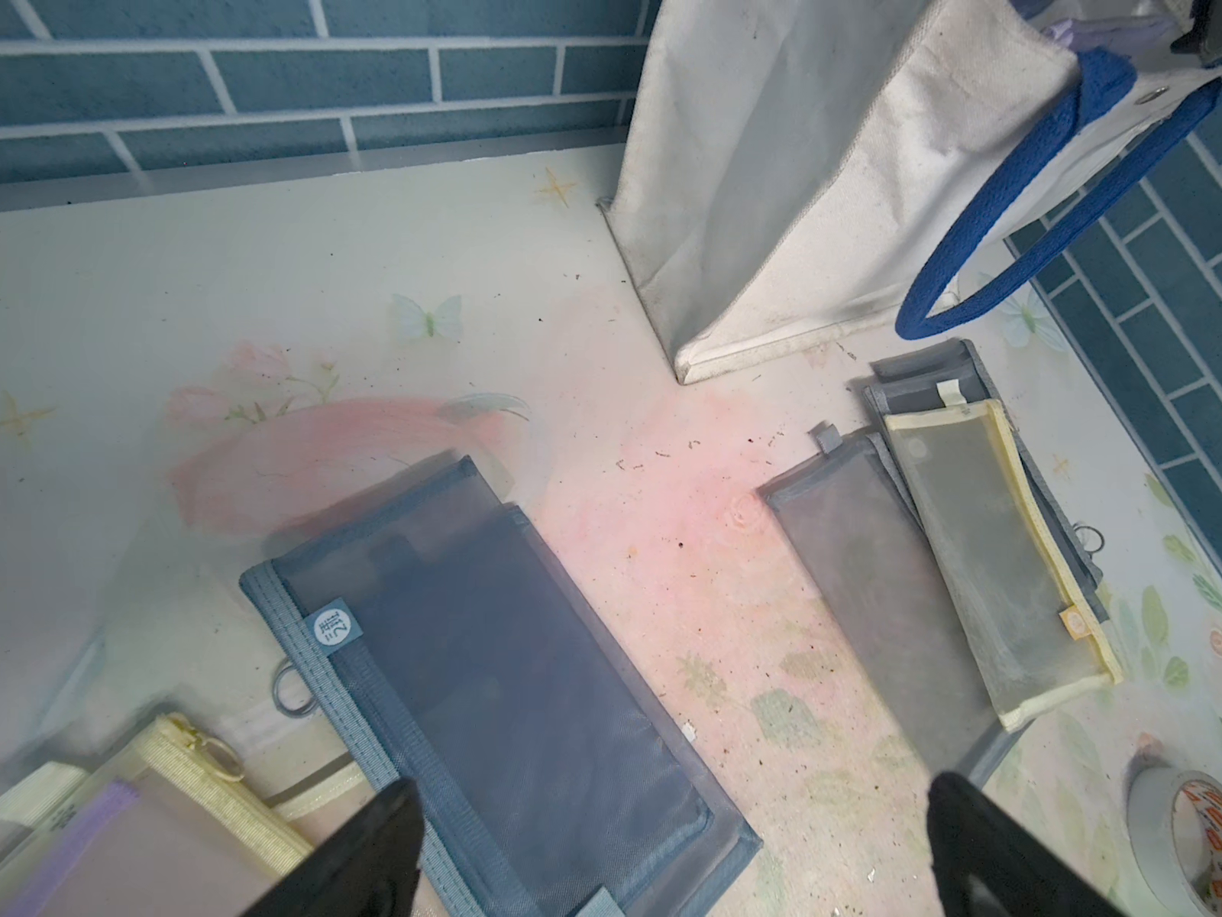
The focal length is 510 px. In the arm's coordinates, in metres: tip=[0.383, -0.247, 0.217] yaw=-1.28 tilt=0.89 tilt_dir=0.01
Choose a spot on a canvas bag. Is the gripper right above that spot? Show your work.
Canvas bag: at (846, 135)
Spot straight below the gripper: (554, 733)
Error right in the picture ≈ 0.090 m
Error up in the picture ≈ 0.234 m
Picture right, in the arm's axes = (cos(yaw), sin(yaw)) = (cos(-1.28), sin(-1.28)) = (0.287, -0.958)
Picture up, in the arm's axes = (-sin(yaw), cos(yaw)) = (0.958, 0.287)
Move = error right × picture right + error up × picture up = 0.090 × (0.287, -0.958) + 0.234 × (0.958, 0.287) = (0.250, -0.019) m
Goal = tip + move = (0.383, -0.247) + (0.250, -0.019) = (0.633, -0.266) m
Length of the move = √(0.250² + (-0.019)²) = 0.251 m
Lined up (within 0.02 m)? 0.251 ≥ 0.02, so no
